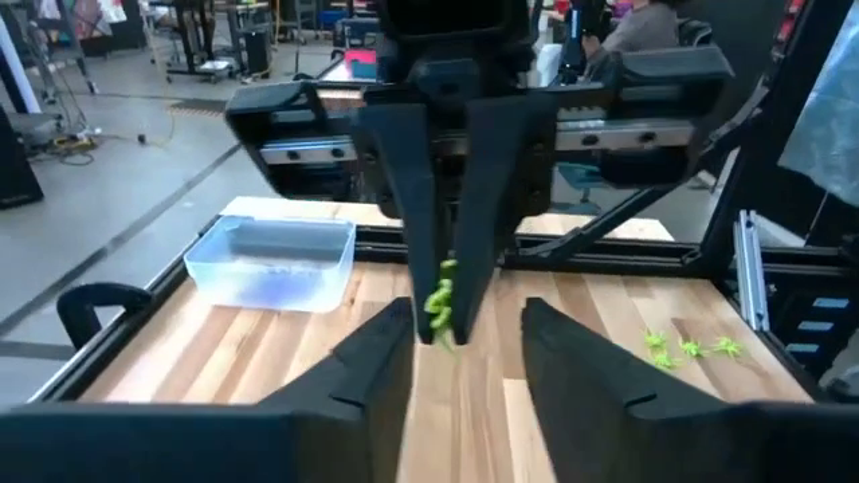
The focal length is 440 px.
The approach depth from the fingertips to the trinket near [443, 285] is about twenty-seven millimetres.
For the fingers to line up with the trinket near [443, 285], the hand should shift seven millimetres to the left.
